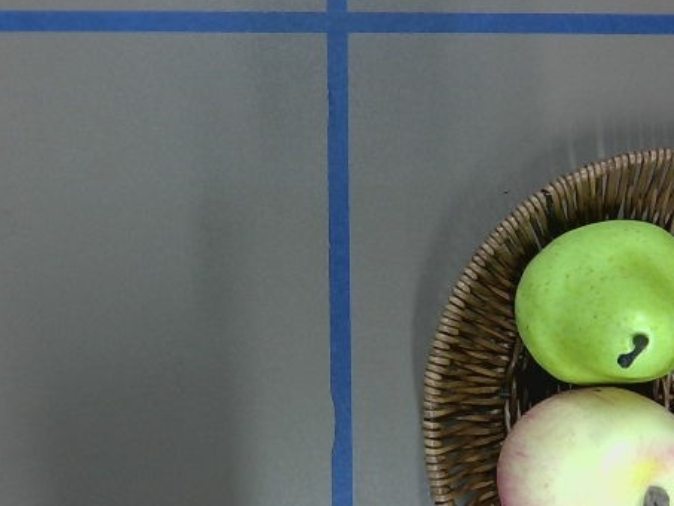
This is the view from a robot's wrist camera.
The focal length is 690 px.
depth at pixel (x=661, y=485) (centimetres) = 25
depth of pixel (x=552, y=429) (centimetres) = 27
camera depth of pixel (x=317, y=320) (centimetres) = 33
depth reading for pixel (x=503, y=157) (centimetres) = 34
